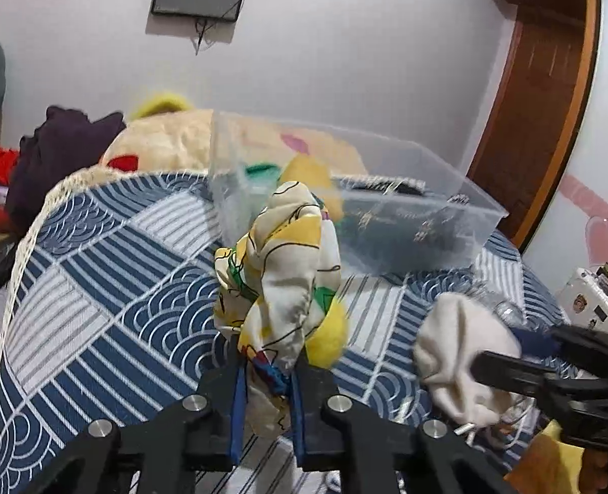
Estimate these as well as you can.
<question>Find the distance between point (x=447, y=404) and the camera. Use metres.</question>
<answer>Estimated at 0.144 m.</answer>
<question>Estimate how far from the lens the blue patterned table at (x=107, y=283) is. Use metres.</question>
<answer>0.174 m from the camera.</answer>
